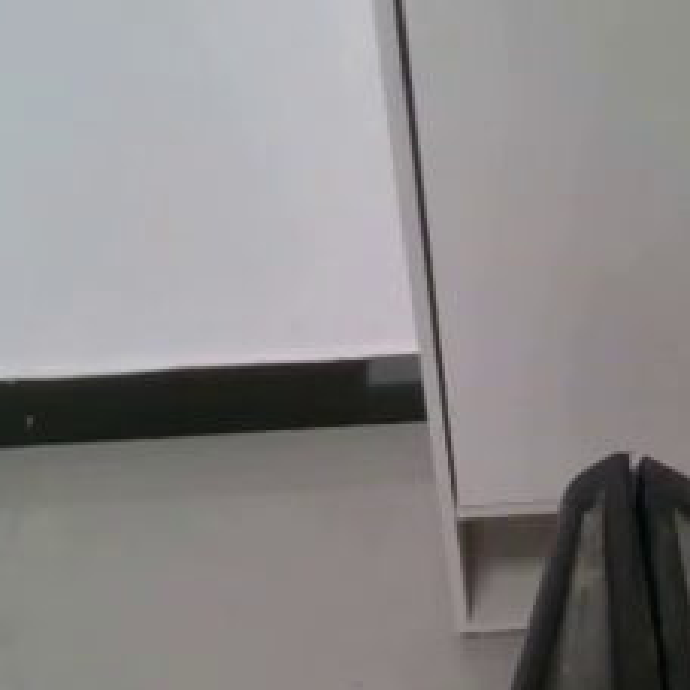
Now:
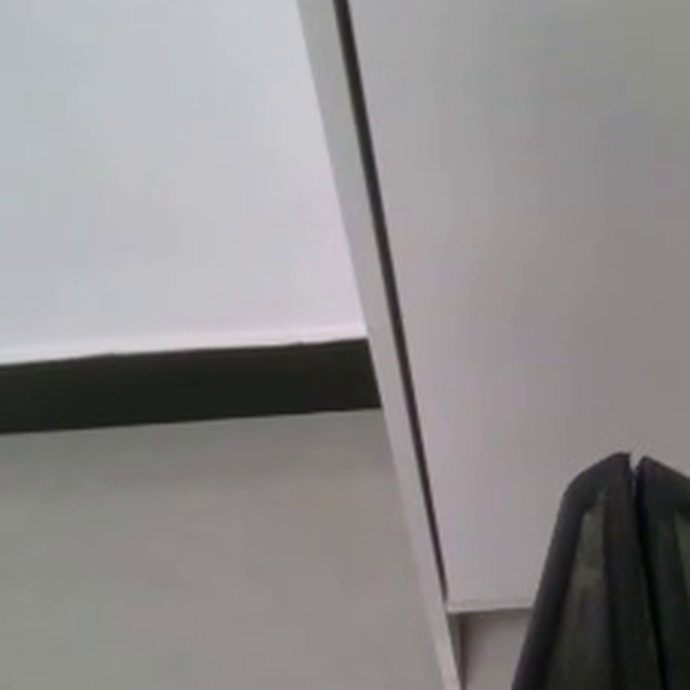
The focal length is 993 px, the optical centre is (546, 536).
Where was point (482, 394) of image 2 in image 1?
[491, 308]
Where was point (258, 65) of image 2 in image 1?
[322, 129]
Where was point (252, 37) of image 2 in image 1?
[318, 108]
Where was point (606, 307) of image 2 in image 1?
[576, 236]
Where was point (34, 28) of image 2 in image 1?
[160, 102]
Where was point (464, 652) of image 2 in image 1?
[472, 570]
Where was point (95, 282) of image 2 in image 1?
[181, 306]
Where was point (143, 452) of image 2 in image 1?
[208, 453]
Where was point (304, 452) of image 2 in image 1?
[341, 452]
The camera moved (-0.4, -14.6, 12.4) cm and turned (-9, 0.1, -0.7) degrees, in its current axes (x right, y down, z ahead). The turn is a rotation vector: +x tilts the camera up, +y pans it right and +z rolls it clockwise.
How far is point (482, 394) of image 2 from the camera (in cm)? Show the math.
In image 1: (491, 308)
Lens distortion: small
With the camera's turn undone = (491, 308) rotated by (9, -0.1, 0.7) degrees = (490, 135)
Shift in y = 135 - 394 = -259 px
Pixels from centre = 135 - 536 = -401 px
Depth = (focal length * move down - pixels from centre * move ahead) / shift = (993 * (-14.6) - (-401) * 12.4) / (-259) = (-14497.8 - (-4972.4)) / (-259) = -9525.4 / (-259) = 36.8 cm
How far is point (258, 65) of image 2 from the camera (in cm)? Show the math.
In image 1: (322, 129)
Lens distortion: small
With the camera's turn undone = (322, 129) rotated by (9, -0.1, 0.7) degrees = (308, -71)
Shift in y = -71 - 65 = -136 px
Pixels from centre = -71 - 536 = -607 px
Depth = (focal length * move down - pixels from centre * move ahead) / shift = (993 * (-14.6) - (-607) * 12.4) / (-136) = (-14497.8 - (-7526.8)) / (-136) = -6971 / (-136) = 51.3 cm
